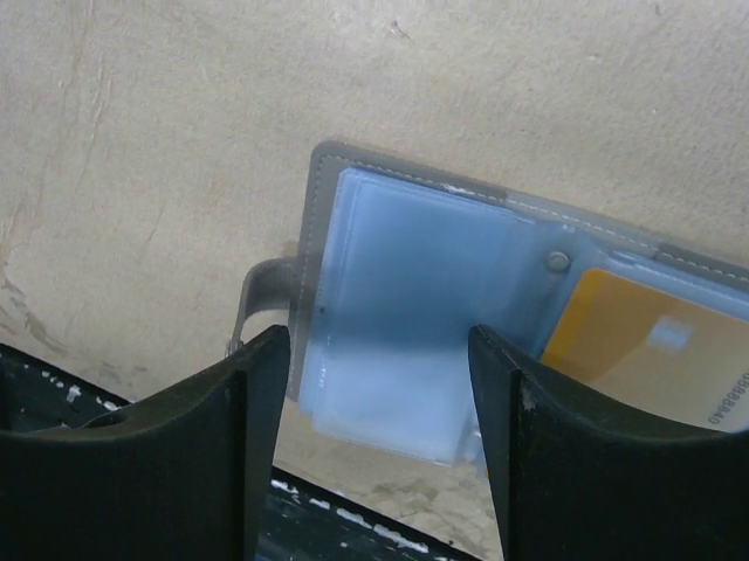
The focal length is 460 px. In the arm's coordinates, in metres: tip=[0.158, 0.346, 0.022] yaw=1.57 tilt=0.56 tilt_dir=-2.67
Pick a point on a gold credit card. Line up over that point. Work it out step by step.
Gold credit card: pixel (667, 355)
Spot straight below the gripper: (382, 328)
Gap right in the image ≈ 0.084 m
Gap up in the image ≈ 0.004 m
Image right, in the arm's axes = (cos(yaw), sin(yaw)) = (cos(1.57), sin(1.57)) = (0.001, 1.000)
Image up, in the arm's axes = (-sin(yaw), cos(yaw)) = (-1.000, 0.001)
Move = gap right × image right + gap up × image up = 0.084 × (0.001, 1.000) + 0.004 × (-1.000, 0.001) = (-0.004, 0.084) m
Target = tip + move = (0.158, 0.346) + (-0.004, 0.084) = (0.154, 0.430) m
Length of the move = √((-0.004)² + 0.084²) = 0.084 m
Lined up before moving (within 0.02 m)? 0.084 ≥ 0.02, so no
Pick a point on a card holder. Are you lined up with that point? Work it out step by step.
Card holder: pixel (414, 257)
Spot straight below the gripper: (382, 328)
Gap right in the image ≈ 0.010 m
Gap up in the image ≈ 0.025 m
Image right, in the arm's axes = (cos(yaw), sin(yaw)) = (cos(1.57), sin(1.57)) = (0.001, 1.000)
Image up, in the arm's axes = (-sin(yaw), cos(yaw)) = (-1.000, 0.001)
Move = gap right × image right + gap up × image up = 0.010 × (0.001, 1.000) + 0.025 × (-1.000, 0.001) = (-0.025, 0.010) m
Target = tip + move = (0.158, 0.346) + (-0.025, 0.010) = (0.133, 0.356) m
Length of the move = √((-0.025)² + 0.010²) = 0.027 m
Lined up (within 0.02 m)? 0.027 ≥ 0.02, so no
